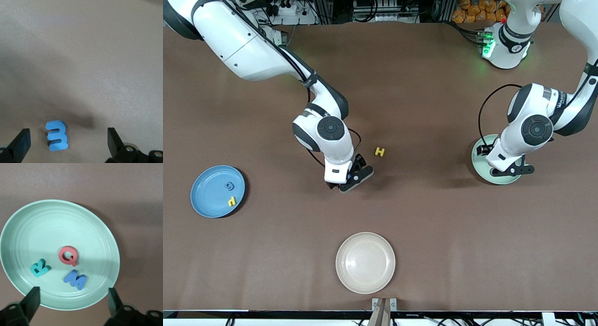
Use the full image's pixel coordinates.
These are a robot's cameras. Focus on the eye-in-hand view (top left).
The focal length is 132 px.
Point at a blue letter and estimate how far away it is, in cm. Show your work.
Location: (57, 135)
Endpoints: (54, 120), (59, 150)
Apparent size = √((59 − 54)² + (150 − 120)²) = 30 px
Actual size ≈ 3.8 cm
Depth = focal length × actual size ÷ apparent size = 132 × 3.8 ÷ 30 = 16.7 cm
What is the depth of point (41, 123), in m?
0.17
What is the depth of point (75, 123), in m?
0.17
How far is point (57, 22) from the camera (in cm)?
16.8
